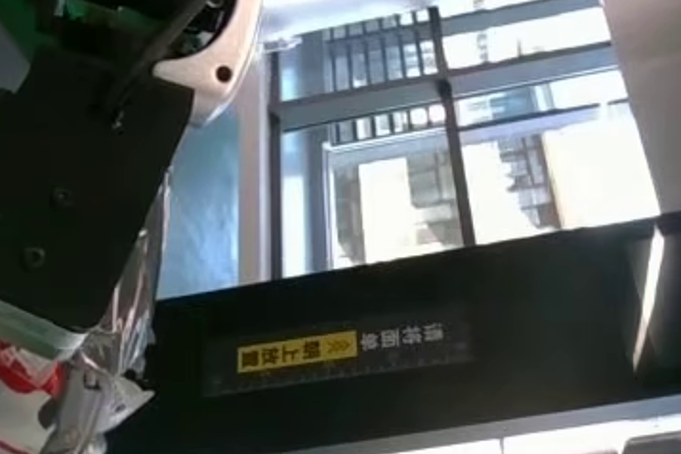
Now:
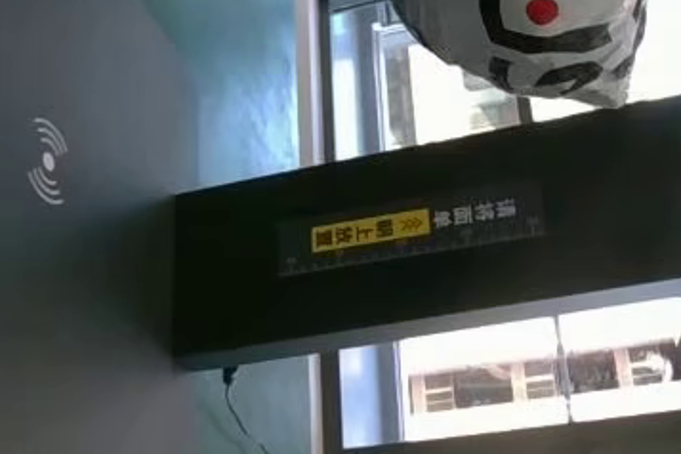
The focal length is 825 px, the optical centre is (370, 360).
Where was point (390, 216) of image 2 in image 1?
[317, 338]
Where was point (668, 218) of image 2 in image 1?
[597, 343]
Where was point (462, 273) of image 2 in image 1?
[392, 397]
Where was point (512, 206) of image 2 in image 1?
[439, 331]
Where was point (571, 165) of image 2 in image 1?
[499, 291]
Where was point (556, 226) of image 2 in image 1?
[486, 350]
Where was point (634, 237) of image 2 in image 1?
[564, 363]
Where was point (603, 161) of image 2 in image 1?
[533, 287]
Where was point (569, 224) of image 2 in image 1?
[499, 348]
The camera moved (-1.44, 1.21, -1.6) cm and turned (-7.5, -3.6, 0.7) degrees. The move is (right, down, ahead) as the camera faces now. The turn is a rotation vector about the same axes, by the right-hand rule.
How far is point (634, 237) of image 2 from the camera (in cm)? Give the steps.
In image 1: (564, 363)
Lens distortion: small
With the camera's turn undone = (564, 363) rotated by (7.5, 3.6, -0.7) degrees = (621, 251)
Parallax in y = 251 - 237 = 14 px
Pixels from centre = 251 - 360 = -109 px
Depth = (focal length · move down - pixels from centre · move ahead) / parallax = (825 · 1.21 - (-109) · (-1.6)) / 14 = (998.25 - 174.4) / 14 = 823.85 / 14 = 58.8 cm
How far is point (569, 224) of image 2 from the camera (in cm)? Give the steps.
In image 1: (499, 348)
Lens distortion: small
With the camera's turn undone = (499, 348) rotated by (7.5, 3.6, -0.7) degrees = (554, 236)
Parallax in x = 554 - 569 = -15 px
Pixels from centre = 554 - 370 = 184 px
Depth = (focal length · move right - pixels from centre · move ahead) / parallax = (825 · (-1.44) - 184 · (-1.6)) / (-15) = (-1188 - (-294.4)) / (-15) = -893.6 / (-15) = 59.6 cm
